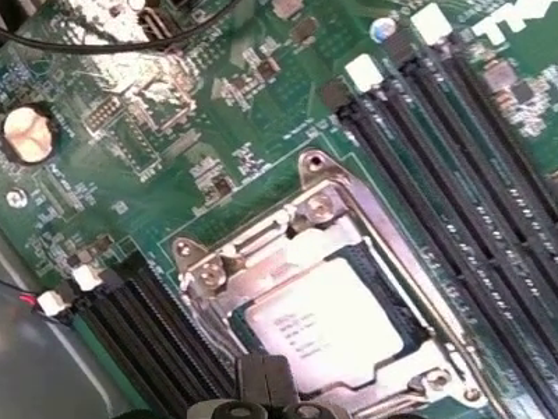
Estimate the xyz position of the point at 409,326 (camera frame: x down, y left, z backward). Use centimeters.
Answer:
(3.9, -4.3, -18.6)

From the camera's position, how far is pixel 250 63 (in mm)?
176

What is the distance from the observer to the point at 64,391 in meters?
0.201

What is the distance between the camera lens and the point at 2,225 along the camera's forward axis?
0.212 metres

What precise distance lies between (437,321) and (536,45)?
0.289ft

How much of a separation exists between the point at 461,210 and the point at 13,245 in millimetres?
170

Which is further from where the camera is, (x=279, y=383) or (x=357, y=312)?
(x=357, y=312)

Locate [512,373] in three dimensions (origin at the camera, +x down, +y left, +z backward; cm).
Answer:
(5.4, -7.7, -18.8)

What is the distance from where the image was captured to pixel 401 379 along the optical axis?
0.189 meters

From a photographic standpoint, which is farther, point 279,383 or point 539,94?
point 539,94

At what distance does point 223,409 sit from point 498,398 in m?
0.119

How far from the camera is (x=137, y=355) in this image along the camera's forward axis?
212mm

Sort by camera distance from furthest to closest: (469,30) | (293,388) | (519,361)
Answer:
(519,361) → (469,30) → (293,388)

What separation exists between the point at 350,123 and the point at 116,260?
0.102 meters

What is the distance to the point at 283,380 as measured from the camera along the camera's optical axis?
0.137 meters

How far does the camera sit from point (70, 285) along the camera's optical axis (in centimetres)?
19.1

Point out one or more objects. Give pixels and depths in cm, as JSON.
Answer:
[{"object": "cpu", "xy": [321, 320], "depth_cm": 18.7}, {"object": "green board", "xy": [194, 92], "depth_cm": 18.2}]

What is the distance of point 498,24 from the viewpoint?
0.161 meters
